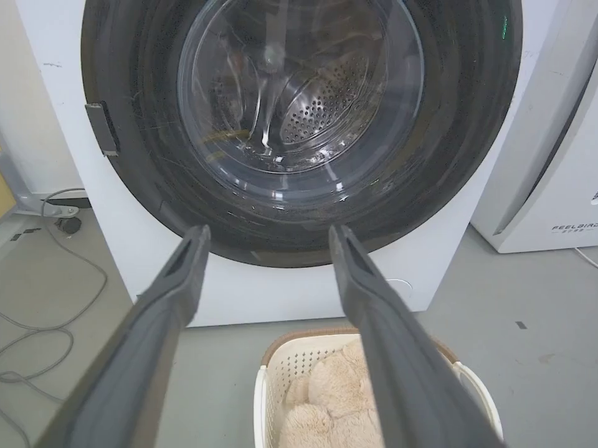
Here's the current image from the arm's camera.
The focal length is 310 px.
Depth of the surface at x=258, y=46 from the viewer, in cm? 36 cm.
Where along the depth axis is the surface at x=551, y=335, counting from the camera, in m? 0.69 m.
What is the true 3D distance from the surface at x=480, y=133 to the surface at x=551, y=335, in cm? 57 cm.
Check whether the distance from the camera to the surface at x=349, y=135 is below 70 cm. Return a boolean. True
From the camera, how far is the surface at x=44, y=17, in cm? 28 cm.
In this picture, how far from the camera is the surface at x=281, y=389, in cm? 50 cm.
